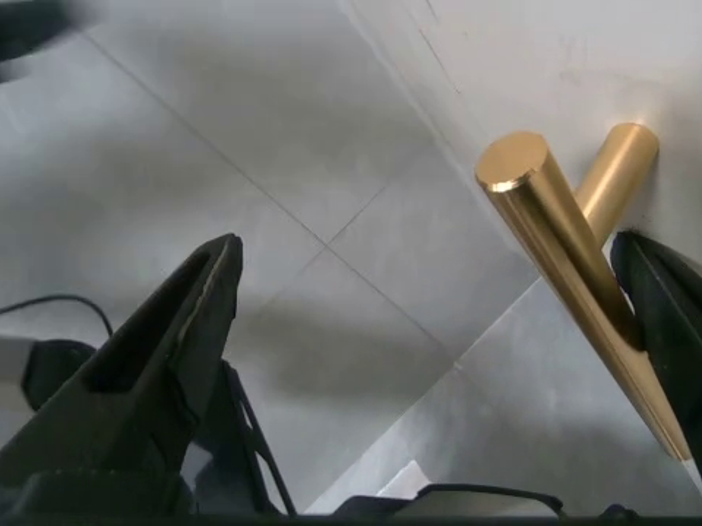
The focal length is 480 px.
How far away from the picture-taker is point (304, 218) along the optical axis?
0.605m

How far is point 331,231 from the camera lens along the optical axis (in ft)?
2.050

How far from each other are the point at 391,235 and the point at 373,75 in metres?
0.214

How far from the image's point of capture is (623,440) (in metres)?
0.652

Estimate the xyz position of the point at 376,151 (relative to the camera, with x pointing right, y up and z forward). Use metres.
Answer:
(0.033, 0.136, 0.582)

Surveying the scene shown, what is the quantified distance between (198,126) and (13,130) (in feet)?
0.529

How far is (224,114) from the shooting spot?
51.5cm

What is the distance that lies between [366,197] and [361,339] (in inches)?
9.44

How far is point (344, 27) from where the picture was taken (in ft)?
1.637

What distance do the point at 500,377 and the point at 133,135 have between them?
67.1 cm

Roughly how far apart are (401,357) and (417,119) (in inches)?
15.45

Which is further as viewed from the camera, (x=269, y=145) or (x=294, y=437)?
(x=294, y=437)

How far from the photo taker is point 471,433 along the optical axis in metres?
0.809

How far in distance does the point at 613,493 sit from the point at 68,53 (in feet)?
2.682

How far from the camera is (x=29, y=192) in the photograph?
1.665ft

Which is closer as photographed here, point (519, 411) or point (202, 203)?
point (202, 203)

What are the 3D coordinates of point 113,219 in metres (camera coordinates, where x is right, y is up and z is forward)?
(-0.256, 0.047, 0.544)

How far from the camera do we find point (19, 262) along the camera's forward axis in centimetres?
54.3

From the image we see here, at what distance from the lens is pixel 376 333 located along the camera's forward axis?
0.742m

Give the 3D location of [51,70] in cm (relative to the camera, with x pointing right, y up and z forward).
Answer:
(-26.9, 17.4, 45.7)
